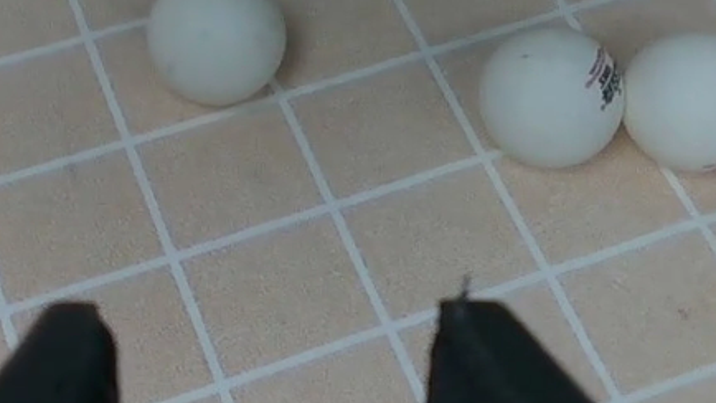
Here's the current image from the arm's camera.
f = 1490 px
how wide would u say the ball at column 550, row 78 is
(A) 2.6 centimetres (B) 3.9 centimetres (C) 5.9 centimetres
(B) 3.9 centimetres
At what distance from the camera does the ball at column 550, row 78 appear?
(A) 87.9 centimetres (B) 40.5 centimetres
(B) 40.5 centimetres
